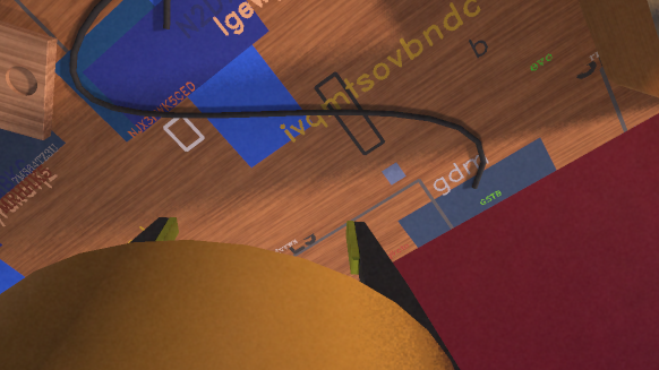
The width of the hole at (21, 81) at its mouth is 0.8 inches.
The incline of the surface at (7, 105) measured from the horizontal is 0 deg.
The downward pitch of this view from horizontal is 61 deg.
